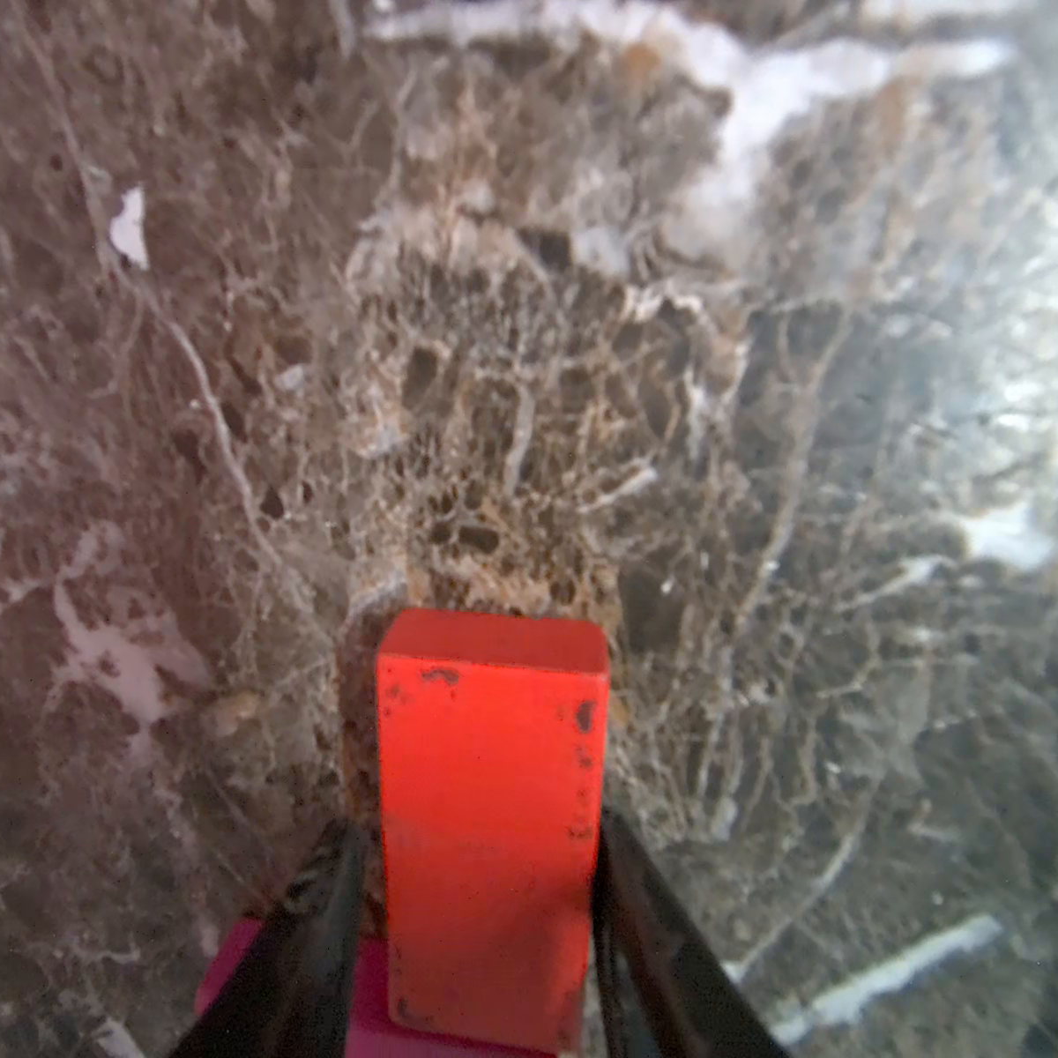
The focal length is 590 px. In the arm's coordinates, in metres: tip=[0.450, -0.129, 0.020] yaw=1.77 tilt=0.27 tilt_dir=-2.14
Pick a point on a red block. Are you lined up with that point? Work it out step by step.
Red block: at (492, 805)
Spot straight below the gripper: (472, 848)
Error right in the picture ≈ 0.005 m
Error up in the picture ≈ 0.018 m
Picture right, in the arm's axes = (cos(yaw), sin(yaw)) = (cos(1.77), sin(1.77)) = (-0.198, 0.980)
Picture up, in the arm's axes = (-sin(yaw), cos(yaw)) = (-0.980, -0.198)
Move = error right × picture right + error up × picture up = 0.005 × (-0.198, 0.980) + 0.018 × (-0.980, -0.198) = (-0.019, 0.001) m
New position = tip + move = (0.450, -0.129) + (-0.019, 0.001) = (0.431, -0.128) m
Distance to move = √((-0.019)² + 0.001²) = 0.019 m
Lined up (within 0.02 m)? 0.019 < 0.02, so yes
